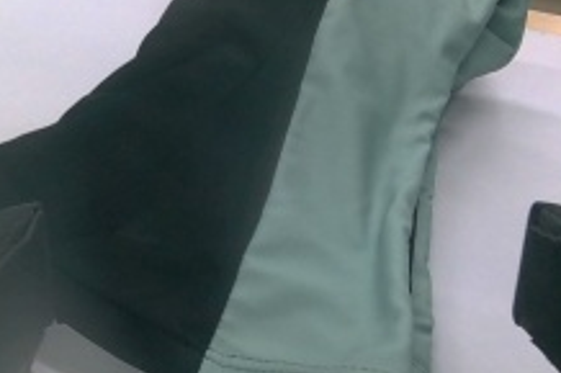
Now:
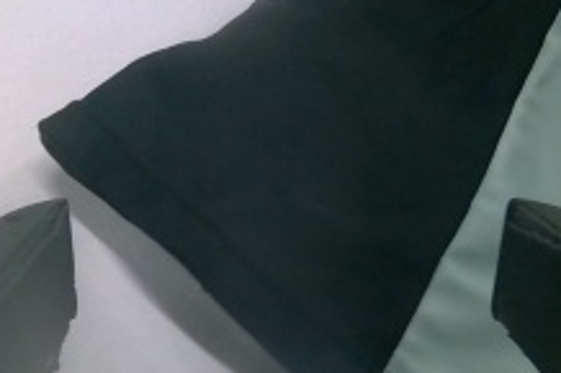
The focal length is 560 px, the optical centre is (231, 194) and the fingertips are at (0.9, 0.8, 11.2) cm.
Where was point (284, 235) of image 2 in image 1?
[119, 263]
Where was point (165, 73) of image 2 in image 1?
[11, 157]
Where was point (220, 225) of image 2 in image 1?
[64, 266]
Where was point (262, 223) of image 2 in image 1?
[100, 258]
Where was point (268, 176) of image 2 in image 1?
[102, 222]
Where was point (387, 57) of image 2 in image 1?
[188, 119]
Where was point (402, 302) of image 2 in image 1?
[218, 293]
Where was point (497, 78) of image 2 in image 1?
[271, 121]
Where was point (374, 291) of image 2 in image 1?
[195, 290]
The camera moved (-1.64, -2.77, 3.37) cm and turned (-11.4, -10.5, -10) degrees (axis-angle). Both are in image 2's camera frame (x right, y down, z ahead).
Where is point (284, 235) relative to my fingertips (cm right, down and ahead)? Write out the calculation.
Match in image 1: (119, 263)
Lens distortion: small
With the camera's turn undone = (119, 263) rotated by (11.4, 10.5, 10) degrees = (223, 140)
Shift in y = 140 - 235 = -95 px
Pixels from centre = 140 - 194 = -54 px
Depth = (focal length * move down - pixels from centre * move ahead) / shift = (560 * (-2.77) - (-54) * 3.37) / (-95) = (-1551.2 - (-181.98)) / (-95) = -1369.22 / (-95) = 14.4 cm
Right of the camera = (x - centre x) * depth / focal length = (284 - 231) * 14.4 / 560 = 1.4 cm
Down from the camera = (y - centre y) * depth / focal length = (235 - 194) * 14.4 / 560 = 1.1 cm
Offset = (right, down, depth) - fingertips = (1.4, 1.1, 14.4) - (0.9, 0.8, 11.2) = (0.5, 0.3, 3.2) cm
Between the fingers? no
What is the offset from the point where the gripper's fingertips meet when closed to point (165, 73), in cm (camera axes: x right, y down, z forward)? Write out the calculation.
Match in image 1: (11, 157)
Lens distortion: small
With the camera's turn undone = (11, 157) rotated by (11.4, 10.5, 10) degrees = (135, 18)
Shift in y = 18 - 73 = -55 px
Pixels from centre = 18 - 194 = -176 px
Depth = (focal length * move down - pixels from centre * move ahead) / shift = (560 * (-2.77) - (-176) * 3.37) / (-55) = (-1551.2 - (-593.12)) / (-55) = -958.08 / (-55) = 17.4 cm
Right of the camera = (x - centre x) * depth / focal length = (165 - 231) * 17.4 / 560 = -2.1 cm
Down from the camera = (y - centre y) * depth / focal length = (73 - 194) * 17.4 / 560 = -3.8 cm
Offset = (right, down, depth) - fingertips = (-2.1, -3.8, 17.4) - (0.9, 0.8, 11.2) = (-3.0, -4.6, 6.2) cm
Between the fingers? no
